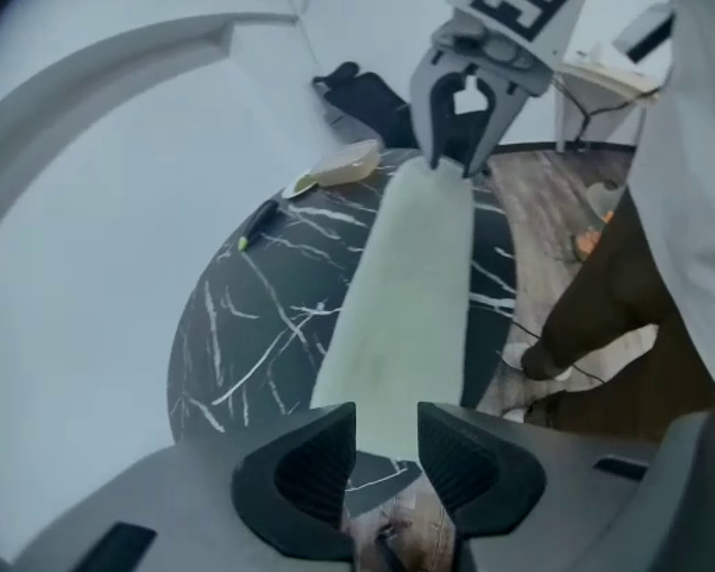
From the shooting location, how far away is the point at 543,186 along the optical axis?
3.297 ft

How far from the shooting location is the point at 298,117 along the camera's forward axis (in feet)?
3.35

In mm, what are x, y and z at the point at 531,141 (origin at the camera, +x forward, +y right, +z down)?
(1184, 1334, -1207)

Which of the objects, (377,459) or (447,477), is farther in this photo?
(377,459)

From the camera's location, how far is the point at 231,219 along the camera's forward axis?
2.389 feet

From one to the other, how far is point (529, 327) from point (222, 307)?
1026mm

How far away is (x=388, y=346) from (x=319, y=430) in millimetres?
138

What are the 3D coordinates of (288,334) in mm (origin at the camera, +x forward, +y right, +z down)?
(279, -95, 65)

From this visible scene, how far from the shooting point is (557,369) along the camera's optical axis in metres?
0.44

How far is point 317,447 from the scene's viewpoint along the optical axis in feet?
0.21

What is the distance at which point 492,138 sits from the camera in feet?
0.48

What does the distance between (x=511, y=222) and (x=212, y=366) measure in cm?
138.4

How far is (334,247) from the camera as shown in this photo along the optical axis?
336 millimetres

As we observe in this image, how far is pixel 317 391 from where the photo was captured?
20.9 cm

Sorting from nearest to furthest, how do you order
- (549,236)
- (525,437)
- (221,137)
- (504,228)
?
(525,437) → (504,228) → (221,137) → (549,236)

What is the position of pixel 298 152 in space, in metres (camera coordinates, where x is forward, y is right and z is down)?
(1.064, -0.336, -0.734)

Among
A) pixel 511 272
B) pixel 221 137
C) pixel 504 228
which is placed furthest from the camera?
pixel 221 137

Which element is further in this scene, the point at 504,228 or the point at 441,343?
the point at 504,228

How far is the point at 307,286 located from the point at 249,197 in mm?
713

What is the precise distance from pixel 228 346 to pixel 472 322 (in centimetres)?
37.7

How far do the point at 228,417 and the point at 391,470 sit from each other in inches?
9.73

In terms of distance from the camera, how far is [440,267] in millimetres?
217

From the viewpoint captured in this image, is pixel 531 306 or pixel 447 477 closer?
pixel 447 477
